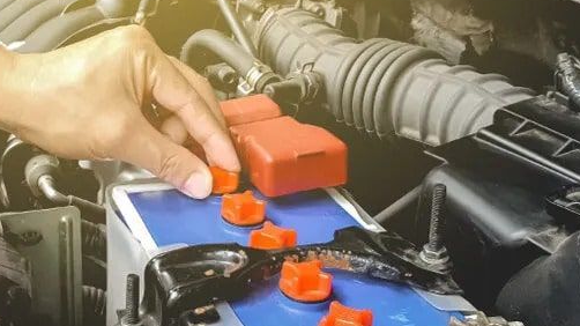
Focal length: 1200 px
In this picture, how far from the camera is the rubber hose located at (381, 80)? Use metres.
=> 0.918 m.
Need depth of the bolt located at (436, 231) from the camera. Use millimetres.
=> 685 mm.
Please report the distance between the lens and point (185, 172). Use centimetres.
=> 78.0 cm.
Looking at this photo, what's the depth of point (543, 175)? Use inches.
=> 28.8 in.
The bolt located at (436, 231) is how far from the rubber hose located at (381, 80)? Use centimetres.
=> 25.4 cm.
